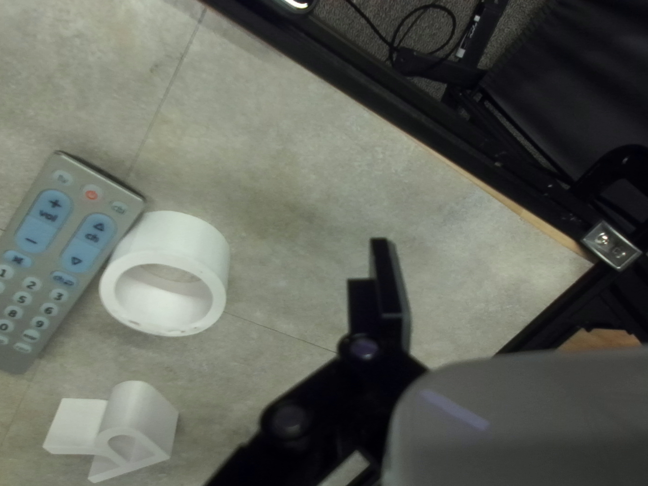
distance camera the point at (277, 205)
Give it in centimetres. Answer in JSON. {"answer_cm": 28.9}
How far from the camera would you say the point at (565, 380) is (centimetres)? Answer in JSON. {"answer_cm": 7.5}
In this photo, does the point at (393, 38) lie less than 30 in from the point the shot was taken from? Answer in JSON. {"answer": false}
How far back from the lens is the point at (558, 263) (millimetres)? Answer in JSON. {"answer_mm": 333}
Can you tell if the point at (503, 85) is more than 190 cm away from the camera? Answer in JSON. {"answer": false}
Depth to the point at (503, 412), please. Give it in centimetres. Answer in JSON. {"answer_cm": 7.1}
